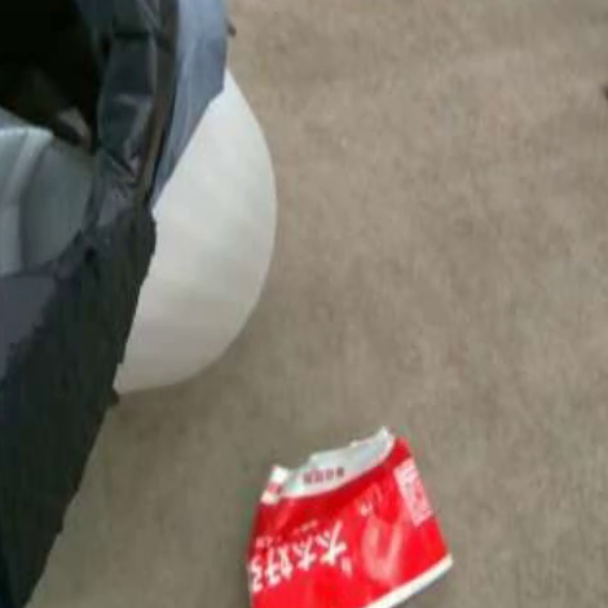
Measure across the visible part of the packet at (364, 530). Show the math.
Real size: about 15.2 cm
Opposite edges: (247, 573), (431, 507)
Apparent size = sqrt((431 - 247)^2 + (573 - 507)^2) = 195 px
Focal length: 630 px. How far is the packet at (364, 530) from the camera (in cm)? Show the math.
Depth = focal length * real size / apparent size = 630 * 15.2 / 195 = 49.1 cm
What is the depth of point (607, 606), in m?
0.532
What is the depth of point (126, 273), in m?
0.115
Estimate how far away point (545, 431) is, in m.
0.612
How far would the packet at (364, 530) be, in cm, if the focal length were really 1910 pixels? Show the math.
Depth = focal length * real size / apparent size = 1910 * 15.2 / 195 = 148.9 cm
